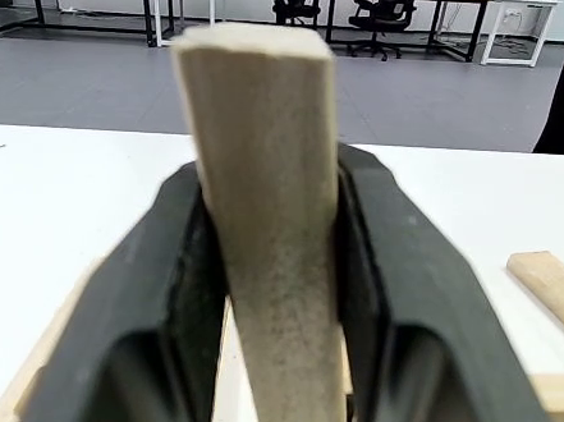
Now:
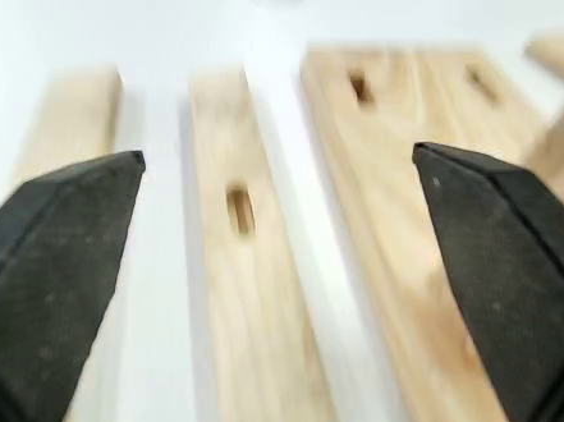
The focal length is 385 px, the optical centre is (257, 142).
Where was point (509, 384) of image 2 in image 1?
on the gripper
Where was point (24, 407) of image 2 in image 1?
on the gripper
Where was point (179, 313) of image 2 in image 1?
out of view
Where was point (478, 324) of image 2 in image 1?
on the gripper
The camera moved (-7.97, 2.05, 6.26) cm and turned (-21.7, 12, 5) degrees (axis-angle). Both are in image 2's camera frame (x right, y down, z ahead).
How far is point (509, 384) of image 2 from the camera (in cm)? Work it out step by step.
Same point in image 1: it moves with the camera, so can't triangulate
Depth by eye ≈ 6.4 cm
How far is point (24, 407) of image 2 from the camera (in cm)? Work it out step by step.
Same point in image 1: it moves with the camera, so can't triangulate
Depth by eye ≈ 5.4 cm
